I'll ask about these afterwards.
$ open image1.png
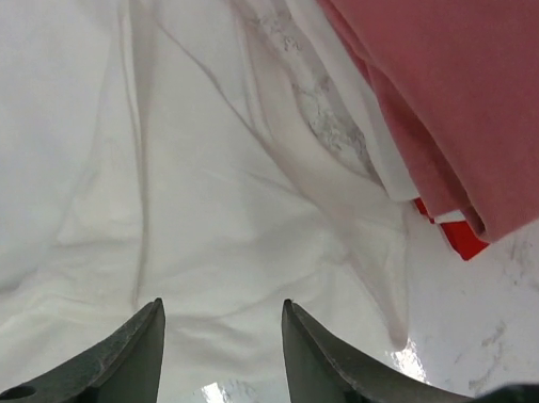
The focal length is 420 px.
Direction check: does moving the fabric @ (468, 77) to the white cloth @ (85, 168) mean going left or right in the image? left
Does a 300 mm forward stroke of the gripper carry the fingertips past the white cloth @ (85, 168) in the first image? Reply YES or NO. YES
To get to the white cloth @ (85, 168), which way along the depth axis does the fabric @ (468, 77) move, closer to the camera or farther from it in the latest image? farther
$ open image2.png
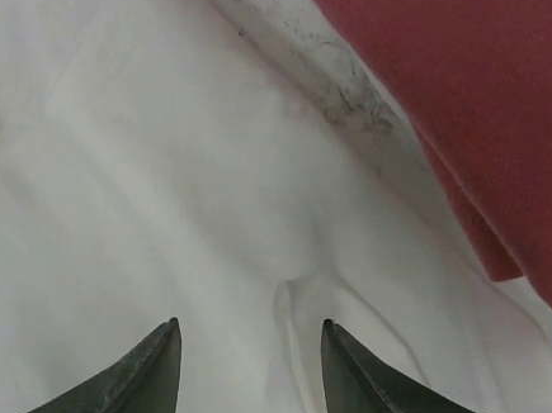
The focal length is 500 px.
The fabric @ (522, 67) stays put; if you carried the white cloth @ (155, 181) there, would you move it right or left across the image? right
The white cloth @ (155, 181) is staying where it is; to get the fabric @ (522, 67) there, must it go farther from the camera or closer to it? farther
